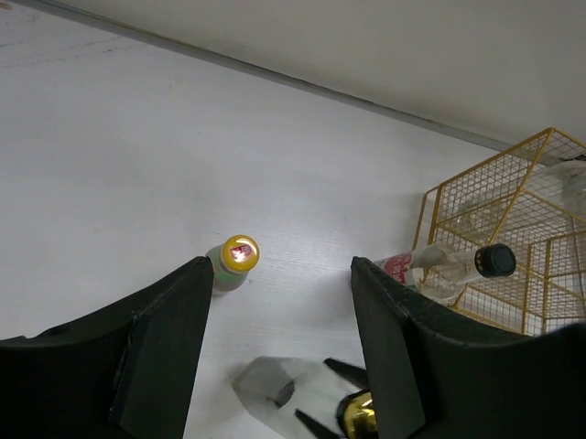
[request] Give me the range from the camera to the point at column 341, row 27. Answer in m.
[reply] roughly 0.507 m
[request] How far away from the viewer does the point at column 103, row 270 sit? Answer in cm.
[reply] roughly 44.1 cm
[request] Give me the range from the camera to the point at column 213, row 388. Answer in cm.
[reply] roughly 44.8 cm
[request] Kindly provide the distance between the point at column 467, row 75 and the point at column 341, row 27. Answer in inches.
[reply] roughly 9.0 in
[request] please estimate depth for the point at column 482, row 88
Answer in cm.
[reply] roughly 60.4 cm
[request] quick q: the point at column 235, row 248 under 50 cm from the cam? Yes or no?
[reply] yes
